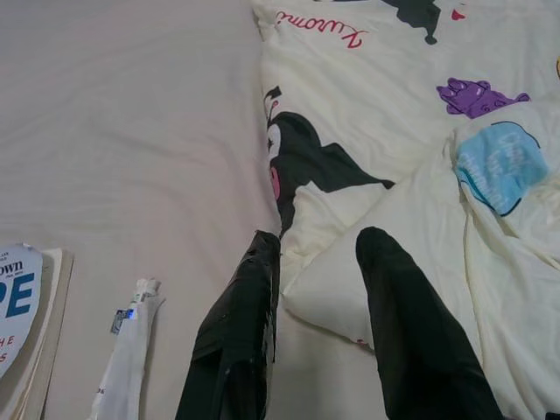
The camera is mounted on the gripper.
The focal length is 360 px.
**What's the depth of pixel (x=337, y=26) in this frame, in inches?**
Depth: 13.4 in.

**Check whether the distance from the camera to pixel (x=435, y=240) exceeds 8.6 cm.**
Yes

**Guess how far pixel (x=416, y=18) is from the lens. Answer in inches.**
Approximately 13.8 in.

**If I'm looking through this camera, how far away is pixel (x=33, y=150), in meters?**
Roughly 0.314 m from the viewpoint.

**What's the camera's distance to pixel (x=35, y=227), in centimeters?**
26.7 cm from the camera.

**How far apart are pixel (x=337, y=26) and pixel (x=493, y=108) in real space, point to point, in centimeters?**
16.0 cm

